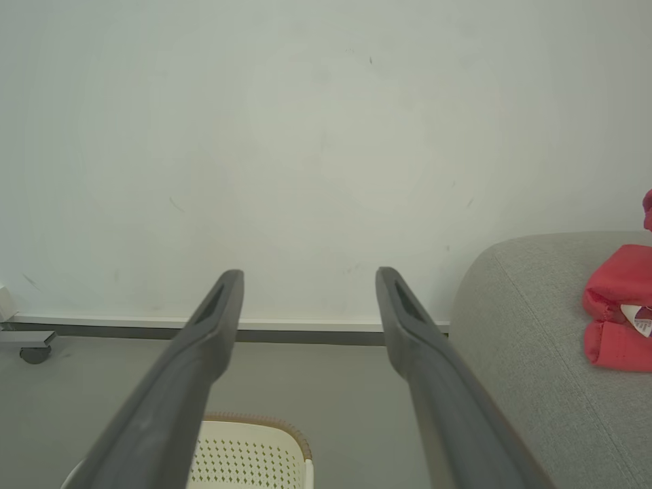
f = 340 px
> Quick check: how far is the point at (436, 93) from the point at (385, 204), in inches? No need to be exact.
About 8 in
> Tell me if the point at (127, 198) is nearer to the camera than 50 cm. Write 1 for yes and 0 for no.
0
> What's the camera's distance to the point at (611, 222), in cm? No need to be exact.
About 60 cm
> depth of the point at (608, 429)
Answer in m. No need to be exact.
About 0.25 m
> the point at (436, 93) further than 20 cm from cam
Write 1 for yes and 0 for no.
1
